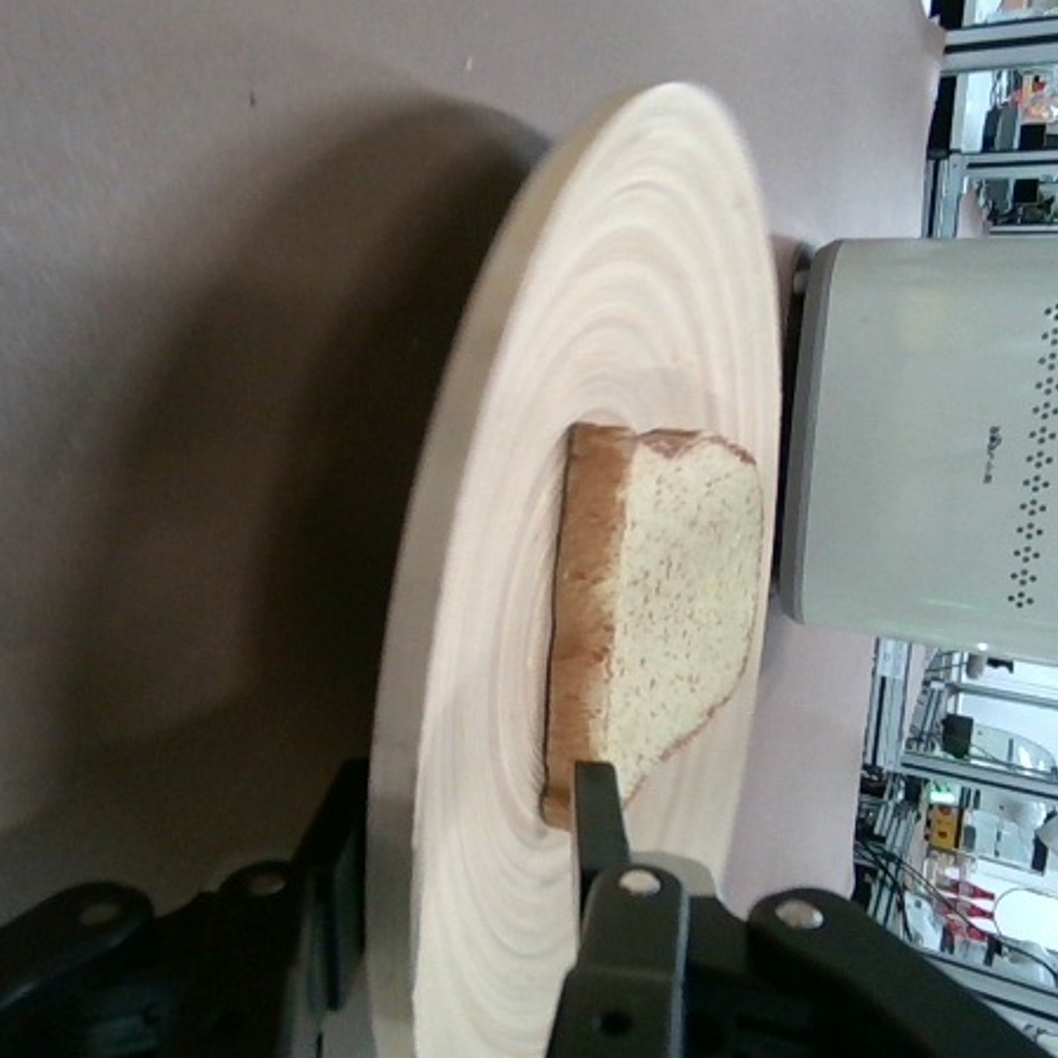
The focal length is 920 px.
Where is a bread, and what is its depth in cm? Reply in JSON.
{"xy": [660, 517], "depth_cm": 25.6}
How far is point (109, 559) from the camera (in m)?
0.143
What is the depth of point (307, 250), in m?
0.175
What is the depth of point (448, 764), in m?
0.178
